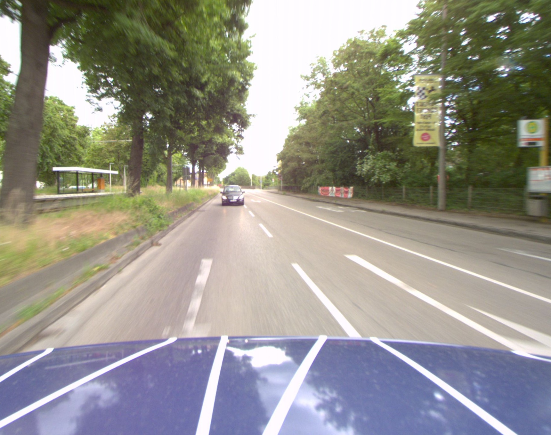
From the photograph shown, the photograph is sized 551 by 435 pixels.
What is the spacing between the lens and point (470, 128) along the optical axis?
20.1 m

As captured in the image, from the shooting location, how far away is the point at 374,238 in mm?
9522

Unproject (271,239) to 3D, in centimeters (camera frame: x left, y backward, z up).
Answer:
(22, -900, -65)

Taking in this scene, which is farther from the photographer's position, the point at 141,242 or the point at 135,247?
the point at 141,242

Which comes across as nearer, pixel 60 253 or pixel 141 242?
pixel 60 253

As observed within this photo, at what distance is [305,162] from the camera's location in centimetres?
4262

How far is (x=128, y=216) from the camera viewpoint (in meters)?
8.33

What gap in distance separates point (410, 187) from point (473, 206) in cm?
485

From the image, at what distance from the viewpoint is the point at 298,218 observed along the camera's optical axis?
48.1 ft

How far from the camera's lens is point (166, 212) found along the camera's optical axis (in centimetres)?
1193

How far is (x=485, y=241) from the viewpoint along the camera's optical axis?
9826 millimetres

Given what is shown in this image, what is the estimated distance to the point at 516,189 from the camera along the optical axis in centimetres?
1452

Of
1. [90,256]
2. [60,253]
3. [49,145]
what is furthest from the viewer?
[49,145]

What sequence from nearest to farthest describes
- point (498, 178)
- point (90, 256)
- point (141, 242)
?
point (90, 256) → point (141, 242) → point (498, 178)

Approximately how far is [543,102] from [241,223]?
41.5 ft

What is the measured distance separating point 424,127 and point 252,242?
1221cm

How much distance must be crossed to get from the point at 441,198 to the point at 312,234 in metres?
9.40

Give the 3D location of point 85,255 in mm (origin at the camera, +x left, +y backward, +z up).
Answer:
(3586, -5022, -724)

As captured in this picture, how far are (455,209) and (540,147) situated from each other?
493 centimetres

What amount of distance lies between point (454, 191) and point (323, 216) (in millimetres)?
7892

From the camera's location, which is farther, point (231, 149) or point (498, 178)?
point (231, 149)

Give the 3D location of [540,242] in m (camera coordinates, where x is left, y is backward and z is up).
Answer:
(-6.98, -9.36, -0.60)

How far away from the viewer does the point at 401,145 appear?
25.1m
